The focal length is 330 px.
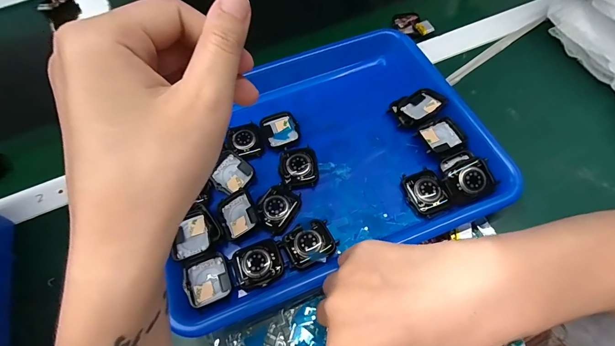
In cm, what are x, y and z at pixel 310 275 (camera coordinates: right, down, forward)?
(0.3, 8.9, 28.4)

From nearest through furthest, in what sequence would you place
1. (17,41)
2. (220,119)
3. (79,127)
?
1. (79,127)
2. (220,119)
3. (17,41)

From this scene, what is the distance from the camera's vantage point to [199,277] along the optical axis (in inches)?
11.27

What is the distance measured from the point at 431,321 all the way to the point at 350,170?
185mm

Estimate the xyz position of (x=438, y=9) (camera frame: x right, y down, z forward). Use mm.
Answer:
(412, -514, 1028)

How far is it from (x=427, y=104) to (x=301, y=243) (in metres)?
0.202

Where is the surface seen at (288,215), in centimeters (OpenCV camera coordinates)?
(-1.8, 4.0, 30.6)

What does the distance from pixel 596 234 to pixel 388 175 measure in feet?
0.531

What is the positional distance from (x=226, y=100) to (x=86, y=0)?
91.1 centimetres

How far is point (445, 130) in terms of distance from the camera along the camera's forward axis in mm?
336

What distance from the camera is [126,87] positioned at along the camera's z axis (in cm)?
11.6

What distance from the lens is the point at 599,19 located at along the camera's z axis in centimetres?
36.1

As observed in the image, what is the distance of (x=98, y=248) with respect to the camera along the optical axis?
0.375 ft

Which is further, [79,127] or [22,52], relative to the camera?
[22,52]

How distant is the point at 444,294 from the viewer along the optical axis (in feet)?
0.540

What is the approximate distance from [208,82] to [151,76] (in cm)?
2.1

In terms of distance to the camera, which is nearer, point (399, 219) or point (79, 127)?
point (79, 127)

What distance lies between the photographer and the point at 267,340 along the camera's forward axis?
27.6 centimetres

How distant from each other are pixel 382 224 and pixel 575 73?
311 mm

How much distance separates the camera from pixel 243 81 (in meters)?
0.167

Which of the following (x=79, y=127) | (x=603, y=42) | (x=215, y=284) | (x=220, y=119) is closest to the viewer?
(x=79, y=127)

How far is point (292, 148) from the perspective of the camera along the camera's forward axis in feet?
1.116

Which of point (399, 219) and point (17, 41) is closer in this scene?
point (399, 219)
